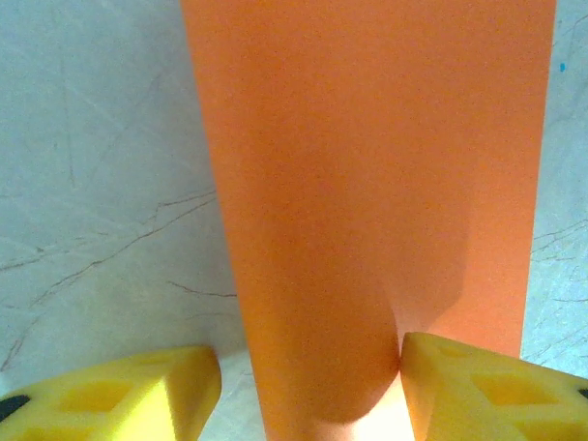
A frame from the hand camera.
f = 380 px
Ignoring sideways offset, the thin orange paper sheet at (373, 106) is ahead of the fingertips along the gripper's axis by 0.6 inches.
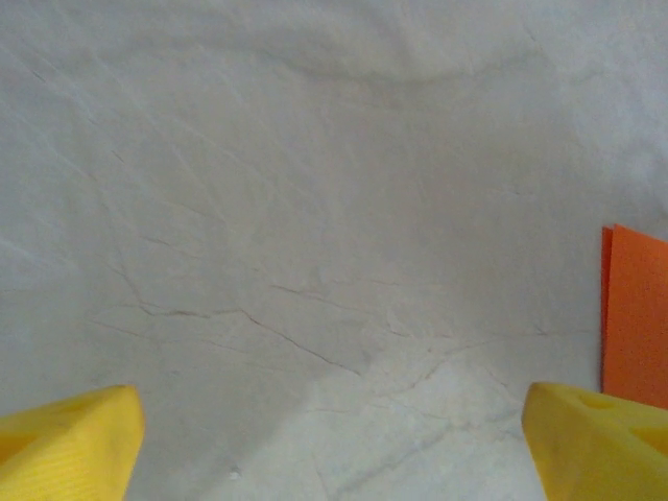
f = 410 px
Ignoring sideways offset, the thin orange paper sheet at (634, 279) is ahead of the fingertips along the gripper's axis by 6.2 inches.
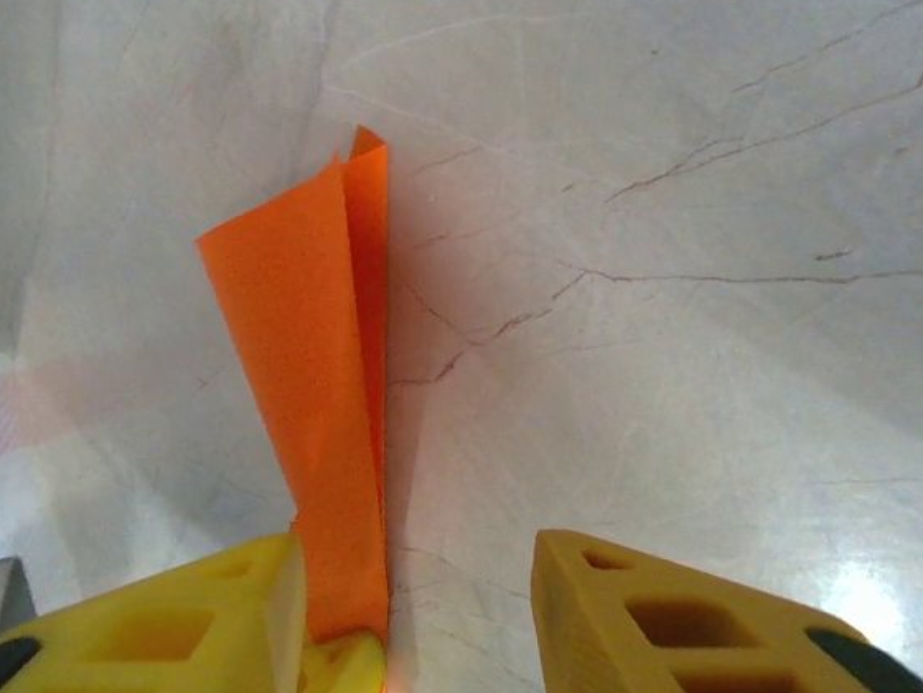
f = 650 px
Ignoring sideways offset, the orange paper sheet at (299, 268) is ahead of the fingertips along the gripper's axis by 3.4 inches.
